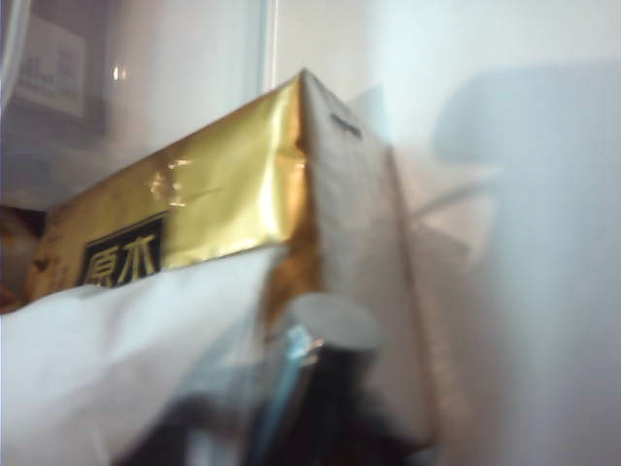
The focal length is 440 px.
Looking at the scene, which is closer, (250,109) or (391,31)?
(250,109)

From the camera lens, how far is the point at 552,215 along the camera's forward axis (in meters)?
0.130

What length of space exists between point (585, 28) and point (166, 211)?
13.8 cm

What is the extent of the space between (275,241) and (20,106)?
8.74 inches

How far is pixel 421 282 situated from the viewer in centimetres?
15.0

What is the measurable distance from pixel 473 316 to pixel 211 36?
19.7 centimetres

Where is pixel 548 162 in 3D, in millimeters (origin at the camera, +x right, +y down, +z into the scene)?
(69, -21, 133)

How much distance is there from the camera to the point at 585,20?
0.133 metres

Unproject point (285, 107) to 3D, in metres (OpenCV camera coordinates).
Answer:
(-0.009, -0.034, 0.117)

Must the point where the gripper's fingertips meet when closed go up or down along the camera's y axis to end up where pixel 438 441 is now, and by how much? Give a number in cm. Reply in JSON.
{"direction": "down", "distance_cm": 2.7}

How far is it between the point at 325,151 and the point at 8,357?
105mm

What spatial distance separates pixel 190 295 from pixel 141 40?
0.781ft

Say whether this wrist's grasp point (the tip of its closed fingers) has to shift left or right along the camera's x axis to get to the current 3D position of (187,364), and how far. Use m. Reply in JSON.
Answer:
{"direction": "left", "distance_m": 0.019}

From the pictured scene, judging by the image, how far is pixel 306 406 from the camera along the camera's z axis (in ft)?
0.280

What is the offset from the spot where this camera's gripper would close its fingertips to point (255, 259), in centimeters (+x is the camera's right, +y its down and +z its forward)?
(-0.5, -3.2, 0.6)

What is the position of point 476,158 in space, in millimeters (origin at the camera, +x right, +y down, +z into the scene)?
(52, -25, 145)

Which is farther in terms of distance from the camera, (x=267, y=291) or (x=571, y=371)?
(x=571, y=371)

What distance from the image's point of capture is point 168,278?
10.8 cm

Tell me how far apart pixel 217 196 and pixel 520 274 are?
9.2 cm

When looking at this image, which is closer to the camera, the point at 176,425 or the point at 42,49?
the point at 176,425

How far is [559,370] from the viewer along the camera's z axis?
12.3 centimetres

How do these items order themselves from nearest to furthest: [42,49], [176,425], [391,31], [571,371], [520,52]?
[176,425], [571,371], [520,52], [391,31], [42,49]

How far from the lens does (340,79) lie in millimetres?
183

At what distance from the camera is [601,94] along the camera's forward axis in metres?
0.128

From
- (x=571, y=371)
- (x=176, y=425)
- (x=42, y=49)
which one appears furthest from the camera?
(x=42, y=49)

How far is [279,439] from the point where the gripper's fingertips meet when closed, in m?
0.008

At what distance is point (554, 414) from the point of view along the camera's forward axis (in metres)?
0.122
